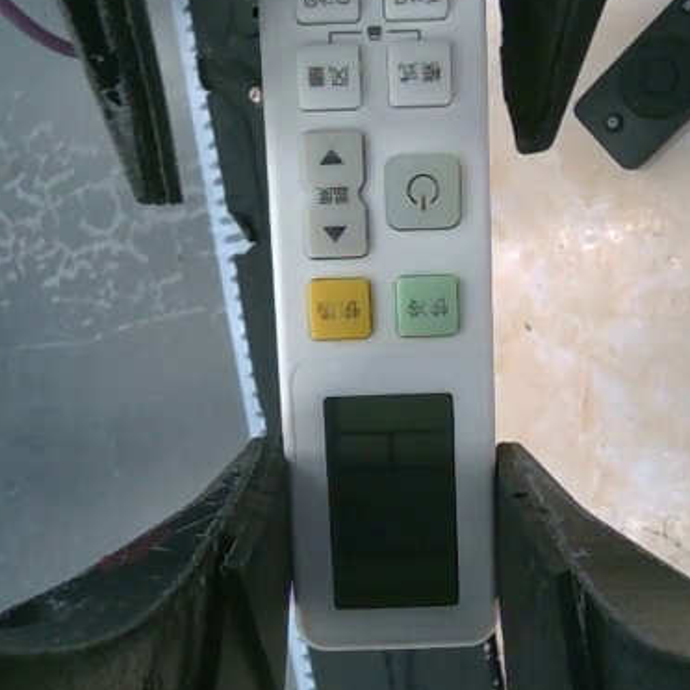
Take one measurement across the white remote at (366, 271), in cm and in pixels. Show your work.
True span ≈ 3.4 cm
Endpoints: (276, 274), (491, 268)
Span in the image = √((491 - 276)² + (274 - 268)²) = 215 px
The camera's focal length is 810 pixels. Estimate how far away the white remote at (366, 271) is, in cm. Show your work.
Depth = focal length · true span / span in the image = 810 · 3.4 / 215 = 12.8 cm
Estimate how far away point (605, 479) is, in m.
0.362
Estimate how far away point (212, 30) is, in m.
0.432
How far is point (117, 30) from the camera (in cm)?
11.0
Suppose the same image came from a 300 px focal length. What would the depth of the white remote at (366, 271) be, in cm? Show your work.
Depth = focal length · true span / span in the image = 300 · 3.4 / 215 = 4.7 cm
